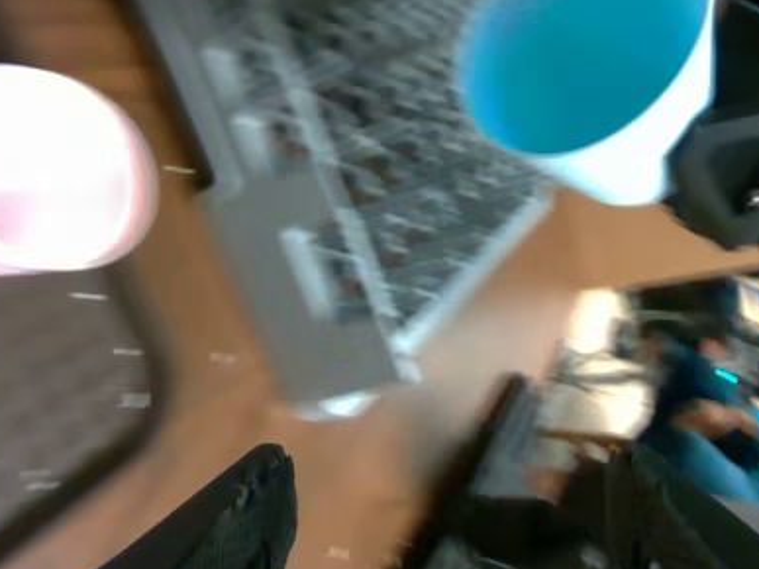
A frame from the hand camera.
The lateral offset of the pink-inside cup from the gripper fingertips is 0.182 metres left.
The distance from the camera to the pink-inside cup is 0.263 metres.
